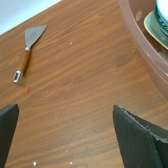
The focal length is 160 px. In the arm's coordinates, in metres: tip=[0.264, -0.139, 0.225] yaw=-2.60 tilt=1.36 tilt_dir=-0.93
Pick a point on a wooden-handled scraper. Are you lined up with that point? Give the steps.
Wooden-handled scraper: at (27, 49)
Going straight down, the gripper lands at: (110, 141)
Error right in the picture ≈ -0.222 m
Error up in the picture ≈ 0.278 m
Picture right, in the arm's axes = (cos(yaw), sin(yaw)) = (cos(-2.60), sin(-2.60)) = (-0.857, -0.516)
Picture up, in the arm's axes = (-sin(yaw), cos(yaw)) = (0.516, -0.857)
Move = error right · picture right + error up · picture up = -0.222 · (-0.857, -0.516) + 0.278 · (0.516, -0.857) = (0.334, -0.124) m
New position = tip + move = (0.264, -0.139) + (0.334, -0.124) = (0.598, -0.263) m
Distance to move = √(0.334² + (-0.124)²) = 0.356 m
Lined up (within 0.02 m)? 0.356 ≥ 0.02, so no
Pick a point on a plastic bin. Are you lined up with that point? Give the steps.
Plastic bin: at (146, 51)
Going straight down, the gripper lands at: (110, 141)
Error right in the picture ≈ 0.085 m
Error up in the picture ≈ 0.079 m
Picture right, in the arm's axes = (cos(yaw), sin(yaw)) = (cos(-2.60), sin(-2.60)) = (-0.857, -0.516)
Picture up, in the arm's axes = (-sin(yaw), cos(yaw)) = (0.516, -0.857)
Move = error right · picture right + error up · picture up = 0.085 · (-0.857, -0.516) + 0.079 · (0.516, -0.857) = (-0.032, -0.112) m
New position = tip + move = (0.264, -0.139) + (-0.032, -0.112) = (0.232, -0.251) m
Distance to move = √((-0.032)² + (-0.112)²) = 0.116 m
Lined up (within 0.02 m)? 0.116 ≥ 0.02, so no
